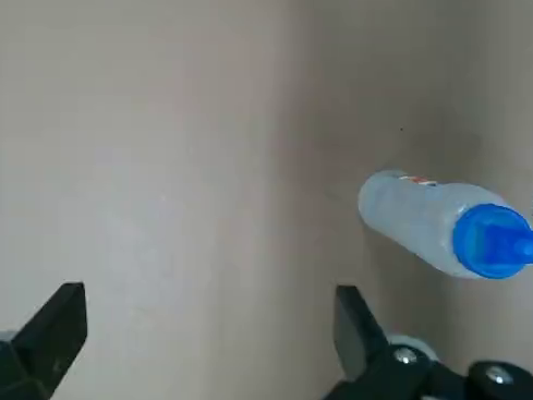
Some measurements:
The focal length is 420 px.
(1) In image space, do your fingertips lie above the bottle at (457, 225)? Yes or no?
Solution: No.
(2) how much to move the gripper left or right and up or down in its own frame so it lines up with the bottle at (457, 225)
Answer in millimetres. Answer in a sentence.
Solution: To center the bottle at (457, 225) on the tool axis, the gripper moves 199 mm right and 38 mm down.
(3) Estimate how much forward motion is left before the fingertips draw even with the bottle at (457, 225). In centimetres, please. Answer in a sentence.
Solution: Along the tool axis, the bottle at (457, 225) sits beyond the tool tip by 21 cm.
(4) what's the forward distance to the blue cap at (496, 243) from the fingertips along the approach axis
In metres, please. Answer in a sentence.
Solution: The along-axis distance from the fingertips to the blue cap at (496, 243) works out to 0.19 m.
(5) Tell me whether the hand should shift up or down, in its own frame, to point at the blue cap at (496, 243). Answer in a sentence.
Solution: In the gripper's frame, pointing straight at the blue cap at (496, 243) requires the gripper to move down.
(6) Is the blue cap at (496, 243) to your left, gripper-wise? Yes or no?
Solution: no
